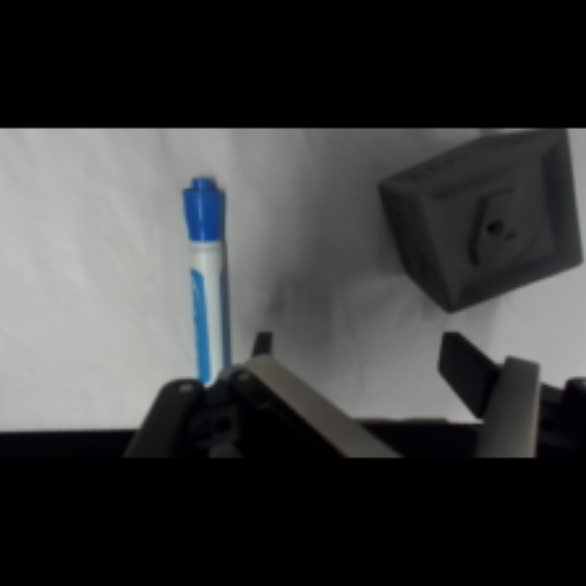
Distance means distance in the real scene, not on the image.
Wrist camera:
Measure the spot at <103, 299> to the spot at <325, 354>, straight line.
=> 0.133 meters
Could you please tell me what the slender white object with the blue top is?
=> A marker pen
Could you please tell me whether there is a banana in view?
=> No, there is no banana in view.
Give me the range from the camera to the white counter near <92, 262>.
=> 0.170 meters
Q: distance between the dark grey boxy block near <485, 215> and the white counter near <92, 262>?
=> 0.188 meters
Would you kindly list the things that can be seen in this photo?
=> There is a blue and white marker, a dark grey boxy object and part of a gripper, over a white surface.
I want to know how far the dark grey boxy block near <485, 215> is from the camera.
=> 0.120 meters
